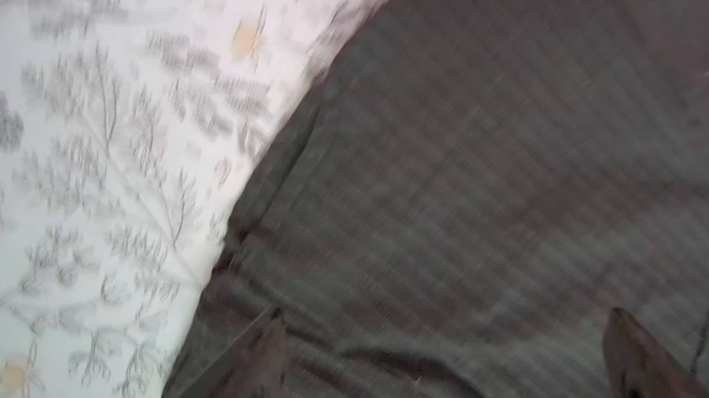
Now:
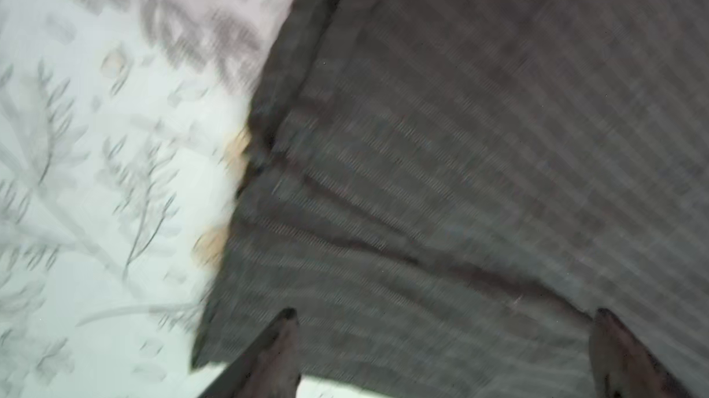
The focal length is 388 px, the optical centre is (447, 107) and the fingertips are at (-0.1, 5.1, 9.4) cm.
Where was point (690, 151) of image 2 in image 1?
[580, 276]
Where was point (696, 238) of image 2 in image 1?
[595, 349]
